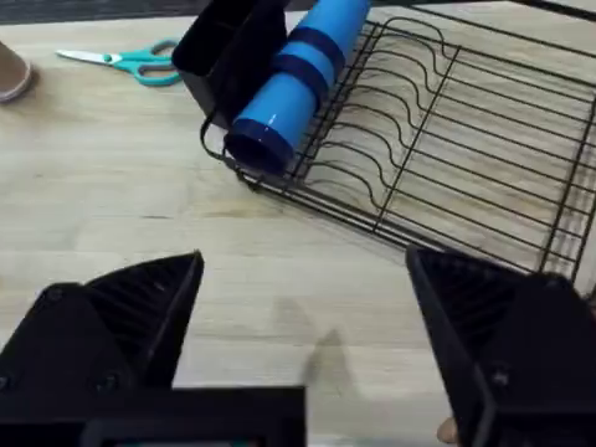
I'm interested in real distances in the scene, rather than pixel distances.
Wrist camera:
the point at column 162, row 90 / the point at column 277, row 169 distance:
23.3 centimetres.
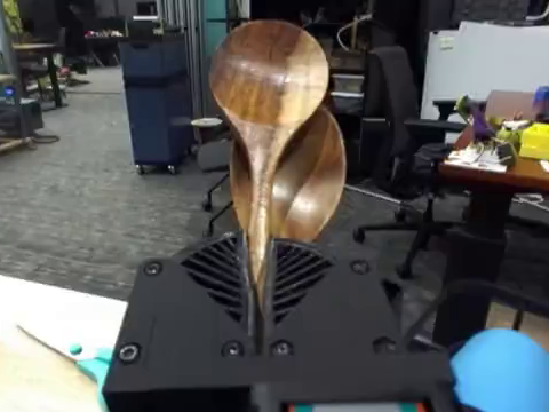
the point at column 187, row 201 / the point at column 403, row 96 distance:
163.4 centimetres.
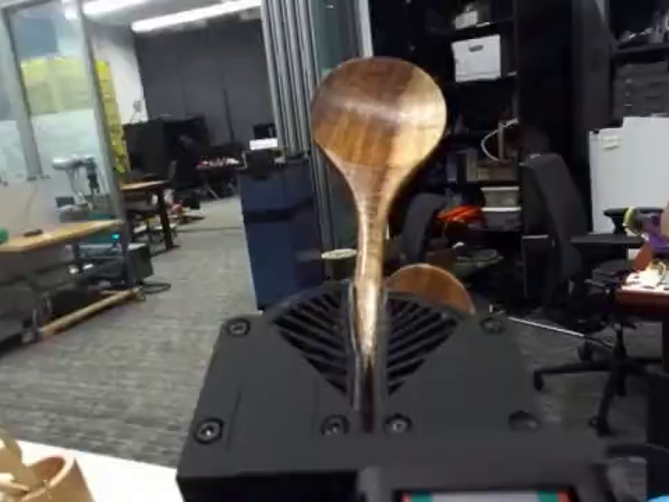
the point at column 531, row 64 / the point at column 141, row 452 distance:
323.4 centimetres.
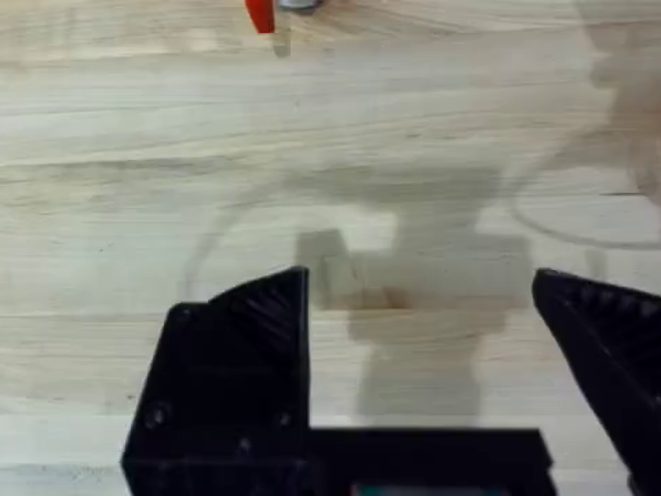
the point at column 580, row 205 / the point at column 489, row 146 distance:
8.9 centimetres.
